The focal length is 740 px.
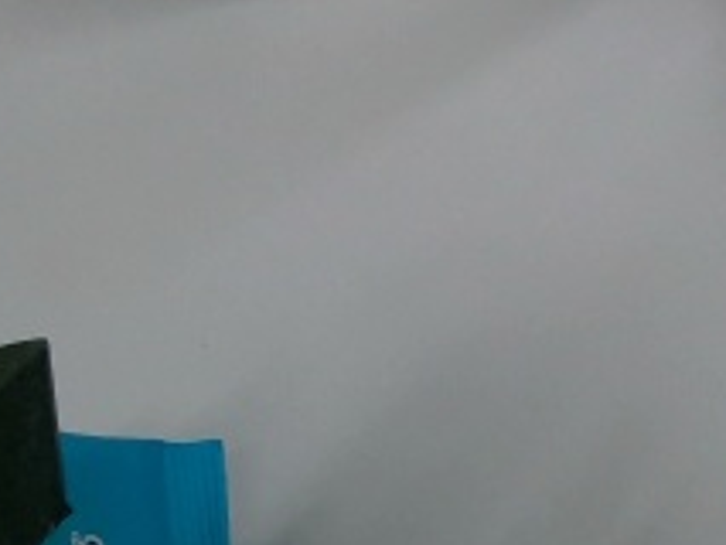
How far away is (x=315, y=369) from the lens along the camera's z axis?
0.182m

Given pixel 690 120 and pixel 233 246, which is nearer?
pixel 233 246

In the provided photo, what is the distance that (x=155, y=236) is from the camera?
213mm

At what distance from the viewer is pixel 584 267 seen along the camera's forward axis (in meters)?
0.198

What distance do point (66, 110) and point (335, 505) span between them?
0.168 meters

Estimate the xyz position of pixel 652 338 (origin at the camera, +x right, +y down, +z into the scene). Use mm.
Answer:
(71, 17, 183)

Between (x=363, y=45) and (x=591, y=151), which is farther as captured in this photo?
(x=363, y=45)

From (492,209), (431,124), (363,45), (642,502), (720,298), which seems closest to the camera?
(642,502)

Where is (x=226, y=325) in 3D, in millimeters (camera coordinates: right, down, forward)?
(-36, 14, 192)

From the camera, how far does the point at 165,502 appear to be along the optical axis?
0.127 m

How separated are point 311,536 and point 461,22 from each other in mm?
190

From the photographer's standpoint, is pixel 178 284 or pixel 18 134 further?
pixel 18 134

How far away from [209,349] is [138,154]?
0.264 ft

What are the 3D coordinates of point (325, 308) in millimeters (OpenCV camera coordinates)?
(-10, 10, 194)

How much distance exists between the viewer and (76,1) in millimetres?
292

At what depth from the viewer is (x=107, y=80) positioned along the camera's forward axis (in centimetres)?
25.9

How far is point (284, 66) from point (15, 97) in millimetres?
94

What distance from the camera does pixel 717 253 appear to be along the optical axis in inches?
7.83

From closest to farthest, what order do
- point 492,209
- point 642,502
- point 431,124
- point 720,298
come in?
1. point 642,502
2. point 720,298
3. point 492,209
4. point 431,124

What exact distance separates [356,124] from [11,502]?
180 mm

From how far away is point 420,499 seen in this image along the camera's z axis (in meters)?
0.160

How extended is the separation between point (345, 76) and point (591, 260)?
0.348 ft

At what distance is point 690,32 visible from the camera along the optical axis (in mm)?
259
